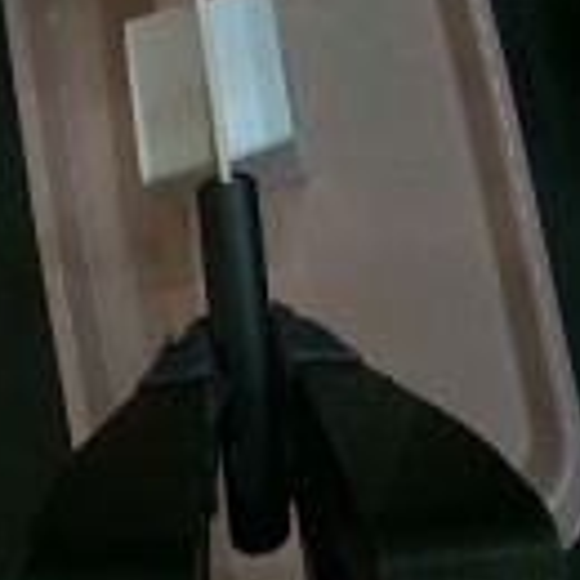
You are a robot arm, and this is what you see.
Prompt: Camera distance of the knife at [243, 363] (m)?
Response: The depth is 0.122 metres.

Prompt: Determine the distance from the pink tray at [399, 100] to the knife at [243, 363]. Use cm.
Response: My estimate is 13.8 centimetres.

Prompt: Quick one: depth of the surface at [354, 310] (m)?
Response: Its depth is about 0.234 metres.

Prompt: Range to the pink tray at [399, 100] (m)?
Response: I'd estimate 0.239 metres.

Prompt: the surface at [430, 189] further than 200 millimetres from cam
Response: yes

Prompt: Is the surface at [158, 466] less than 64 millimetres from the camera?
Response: no

